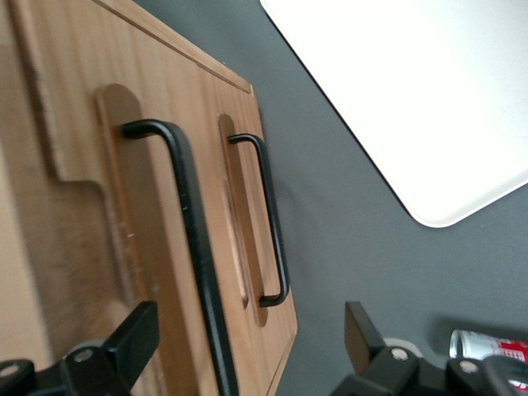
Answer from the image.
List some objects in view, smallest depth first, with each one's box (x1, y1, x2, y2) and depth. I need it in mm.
wooden cabinet: [0, 0, 296, 396], 142 mm
red and white can: [450, 330, 528, 393], 368 mm
white tray: [262, 0, 528, 227], 368 mm

